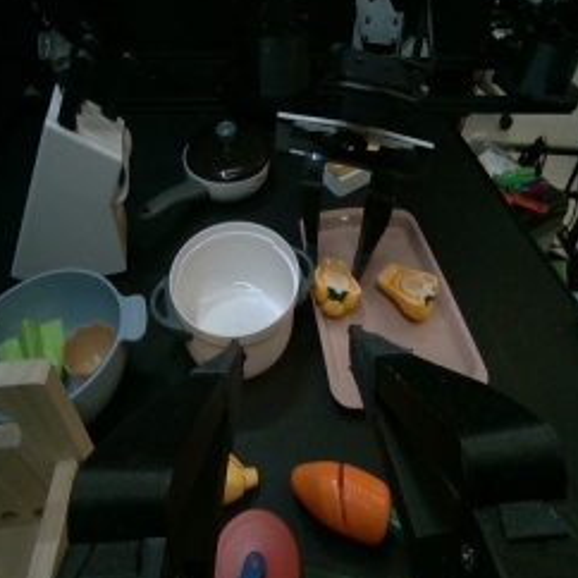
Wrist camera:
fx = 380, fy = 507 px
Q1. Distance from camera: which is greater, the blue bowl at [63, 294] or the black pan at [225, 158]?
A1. black pan

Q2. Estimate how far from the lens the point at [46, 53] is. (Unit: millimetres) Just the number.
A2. 808

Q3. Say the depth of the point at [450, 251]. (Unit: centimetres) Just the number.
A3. 48.1

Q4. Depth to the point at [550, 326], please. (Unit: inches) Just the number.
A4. 16.3

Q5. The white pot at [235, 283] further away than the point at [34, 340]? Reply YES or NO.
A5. YES

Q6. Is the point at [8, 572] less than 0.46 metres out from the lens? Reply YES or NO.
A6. YES

